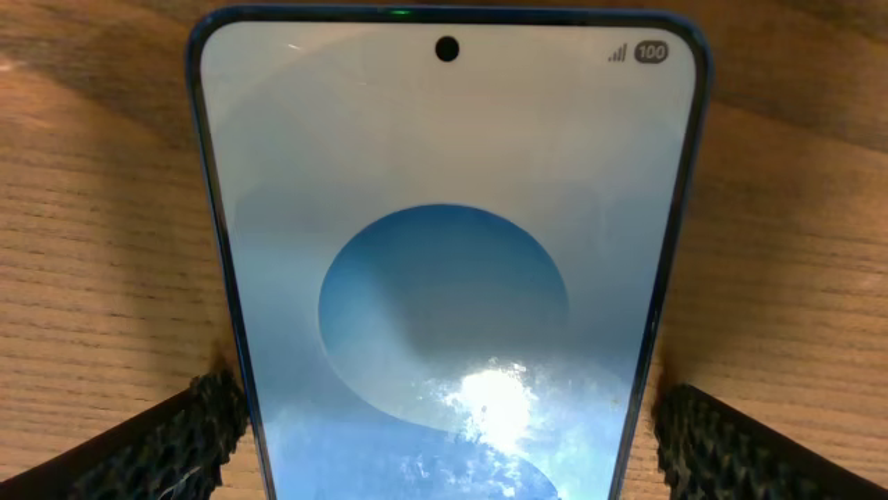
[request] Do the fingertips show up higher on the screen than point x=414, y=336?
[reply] no
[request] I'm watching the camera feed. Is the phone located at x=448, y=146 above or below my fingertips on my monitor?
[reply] above
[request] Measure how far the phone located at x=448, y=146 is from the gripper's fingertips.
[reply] 5.7cm
